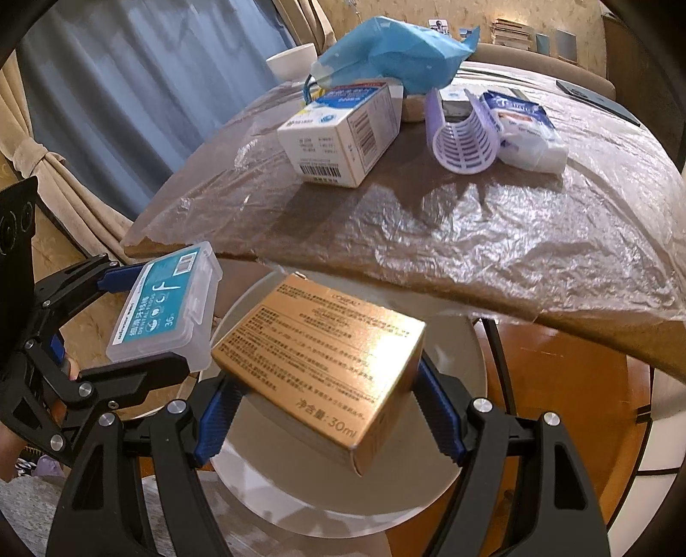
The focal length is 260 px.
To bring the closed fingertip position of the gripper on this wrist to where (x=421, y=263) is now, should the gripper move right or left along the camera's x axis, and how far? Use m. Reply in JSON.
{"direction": "right", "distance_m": 0.040}

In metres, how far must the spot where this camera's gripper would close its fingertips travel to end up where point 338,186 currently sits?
0.11

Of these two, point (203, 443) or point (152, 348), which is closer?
point (203, 443)

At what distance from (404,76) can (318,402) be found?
0.680 feet

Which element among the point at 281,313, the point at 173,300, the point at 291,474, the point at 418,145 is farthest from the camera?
the point at 291,474

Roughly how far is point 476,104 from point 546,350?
39.12 inches

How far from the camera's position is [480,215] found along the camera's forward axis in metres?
0.12

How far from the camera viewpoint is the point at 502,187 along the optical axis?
0.12 m

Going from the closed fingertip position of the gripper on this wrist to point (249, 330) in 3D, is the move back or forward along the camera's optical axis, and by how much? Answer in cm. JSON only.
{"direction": "back", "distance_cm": 4.5}

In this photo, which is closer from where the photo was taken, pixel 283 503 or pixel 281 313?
pixel 281 313

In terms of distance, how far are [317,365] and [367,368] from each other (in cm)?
1.4

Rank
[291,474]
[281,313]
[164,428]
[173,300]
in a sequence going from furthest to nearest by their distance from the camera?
[291,474]
[173,300]
[281,313]
[164,428]

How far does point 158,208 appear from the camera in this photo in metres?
0.26

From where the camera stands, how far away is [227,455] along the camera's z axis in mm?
208

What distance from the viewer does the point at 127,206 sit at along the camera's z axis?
0.66 m

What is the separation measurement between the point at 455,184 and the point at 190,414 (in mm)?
166

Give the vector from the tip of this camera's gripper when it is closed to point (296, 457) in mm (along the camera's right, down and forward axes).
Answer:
(-36, 129, 88)

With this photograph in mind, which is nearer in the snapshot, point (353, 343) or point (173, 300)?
point (353, 343)

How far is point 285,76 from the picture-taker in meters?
0.33

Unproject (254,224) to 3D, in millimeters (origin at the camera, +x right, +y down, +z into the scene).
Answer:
(-52, -43, 168)

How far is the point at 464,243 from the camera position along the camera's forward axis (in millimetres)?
112

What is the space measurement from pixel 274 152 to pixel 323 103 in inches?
3.57

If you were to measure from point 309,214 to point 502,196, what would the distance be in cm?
11.5

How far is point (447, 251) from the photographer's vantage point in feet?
0.37

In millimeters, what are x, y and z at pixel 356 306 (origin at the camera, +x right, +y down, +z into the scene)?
(8, 6, 84)

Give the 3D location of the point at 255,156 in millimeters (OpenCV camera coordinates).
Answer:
(-75, -130, 229)

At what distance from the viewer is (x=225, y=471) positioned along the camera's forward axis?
7.46 inches
